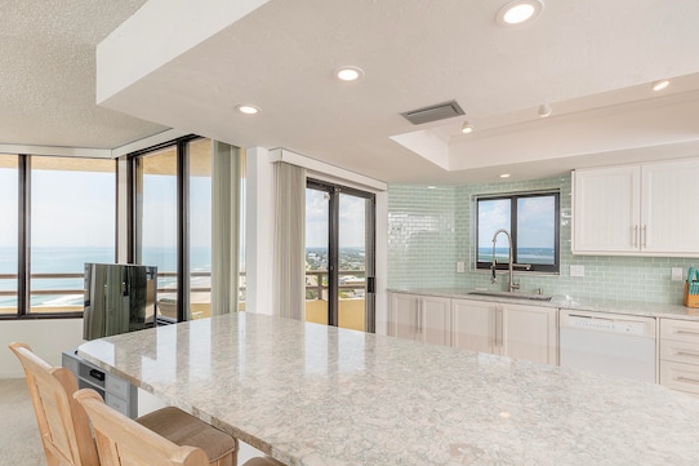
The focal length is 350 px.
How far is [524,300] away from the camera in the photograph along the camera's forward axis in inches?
135

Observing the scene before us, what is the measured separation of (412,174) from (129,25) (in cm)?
281

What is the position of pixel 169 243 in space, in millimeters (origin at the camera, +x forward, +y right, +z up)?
(3379, -1749, -105)

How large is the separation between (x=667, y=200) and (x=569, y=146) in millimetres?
921

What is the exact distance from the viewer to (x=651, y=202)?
302 cm

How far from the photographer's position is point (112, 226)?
4100 millimetres

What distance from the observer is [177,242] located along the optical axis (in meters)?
3.26

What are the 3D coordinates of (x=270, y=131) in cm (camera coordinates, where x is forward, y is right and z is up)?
(231, -52, 66)

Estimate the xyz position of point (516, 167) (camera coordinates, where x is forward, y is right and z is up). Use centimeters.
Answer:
(338, 159, 62)

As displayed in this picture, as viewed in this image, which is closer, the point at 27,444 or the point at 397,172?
the point at 27,444

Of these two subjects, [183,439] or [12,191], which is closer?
[183,439]

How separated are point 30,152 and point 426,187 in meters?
4.59

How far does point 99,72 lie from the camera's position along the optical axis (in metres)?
1.83

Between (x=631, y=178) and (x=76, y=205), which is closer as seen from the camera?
(x=631, y=178)

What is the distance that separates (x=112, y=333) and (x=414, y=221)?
335cm

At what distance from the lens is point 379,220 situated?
446cm

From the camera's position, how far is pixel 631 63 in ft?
4.67

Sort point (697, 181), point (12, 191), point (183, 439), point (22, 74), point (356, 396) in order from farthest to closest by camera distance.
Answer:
point (12, 191)
point (697, 181)
point (22, 74)
point (183, 439)
point (356, 396)

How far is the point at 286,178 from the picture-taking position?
2.85m

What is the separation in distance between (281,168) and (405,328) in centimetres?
245

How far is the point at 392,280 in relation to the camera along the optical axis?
443 centimetres

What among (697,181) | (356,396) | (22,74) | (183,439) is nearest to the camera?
(356,396)

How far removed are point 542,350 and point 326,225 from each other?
2.36 m
